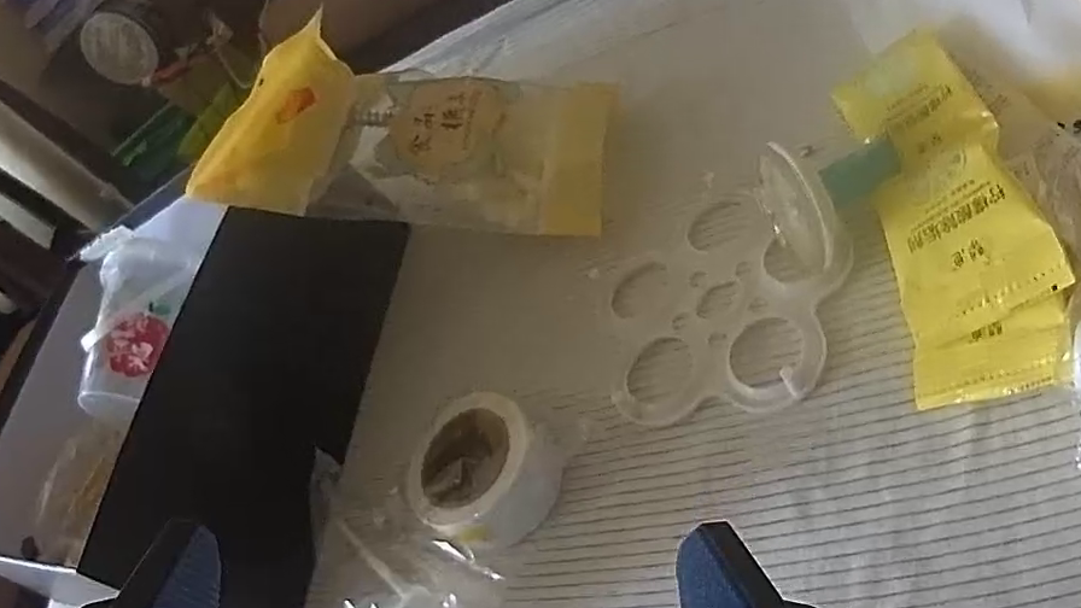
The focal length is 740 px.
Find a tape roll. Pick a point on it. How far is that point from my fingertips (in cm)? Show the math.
Where the fingertips would meet: pixel (451, 526), depth ≈ 12.9 cm
Tape roll: pixel (485, 473), depth ≈ 28.0 cm
Ahead = object depth − fingertip depth = 28.0 − 12.9 = 15.1 cm
Right of the fingertips ≈ 1.4 cm
Down from the fingertips ≈ 2.2 cm
Straight-line distance = √(ahead² + right² + down²) = √(15.1² + 1.4² + 2.2²) = 15.3 cm
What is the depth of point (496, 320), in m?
0.367
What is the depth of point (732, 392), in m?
0.254
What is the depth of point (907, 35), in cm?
25.3
